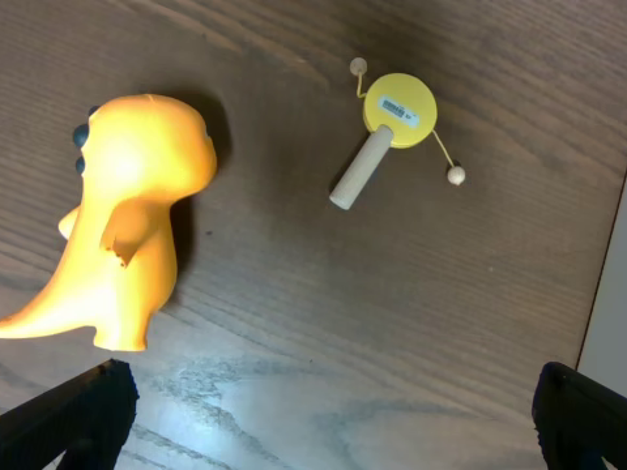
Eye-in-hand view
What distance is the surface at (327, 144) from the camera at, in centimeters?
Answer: 28.5
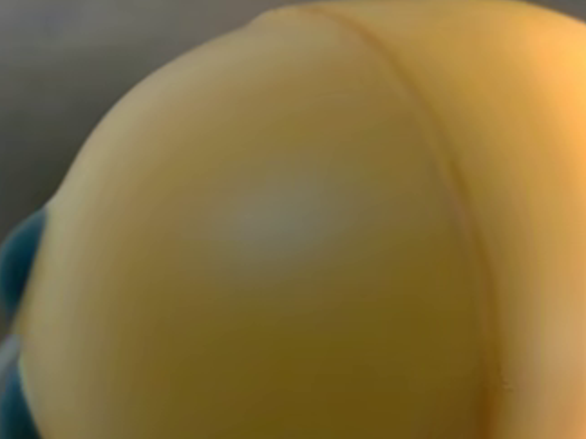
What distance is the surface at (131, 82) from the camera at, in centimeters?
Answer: 37.6
